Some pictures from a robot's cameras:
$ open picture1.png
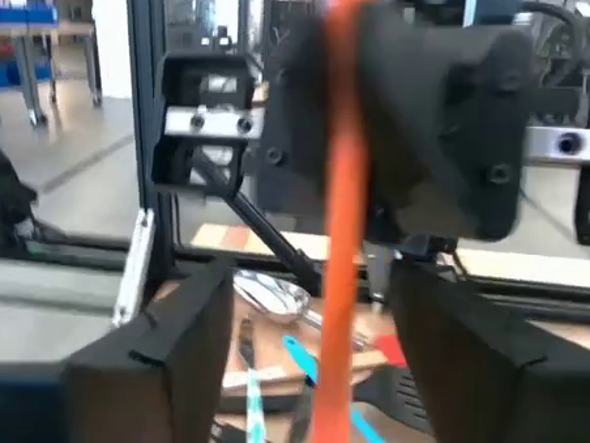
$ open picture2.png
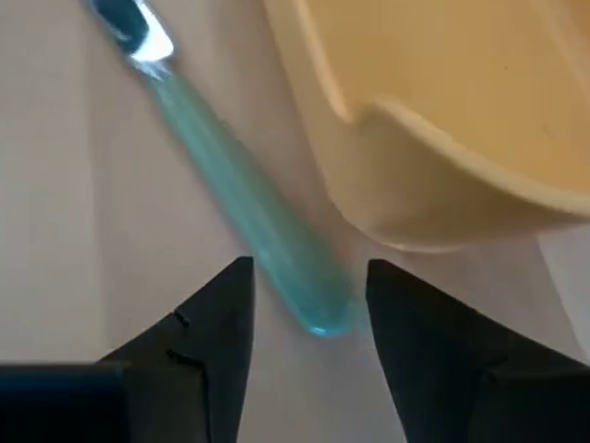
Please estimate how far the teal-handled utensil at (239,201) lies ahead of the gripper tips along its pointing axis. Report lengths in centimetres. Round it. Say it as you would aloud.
Three centimetres
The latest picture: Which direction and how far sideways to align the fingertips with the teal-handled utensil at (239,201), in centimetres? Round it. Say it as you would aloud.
Left by two centimetres
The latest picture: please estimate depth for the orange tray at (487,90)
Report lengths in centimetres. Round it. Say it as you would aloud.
Sixteen centimetres
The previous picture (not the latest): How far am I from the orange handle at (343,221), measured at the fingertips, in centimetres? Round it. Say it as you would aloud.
Two centimetres
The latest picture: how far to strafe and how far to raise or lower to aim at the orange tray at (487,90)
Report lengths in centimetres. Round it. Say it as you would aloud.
Right by seven centimetres, up by four centimetres
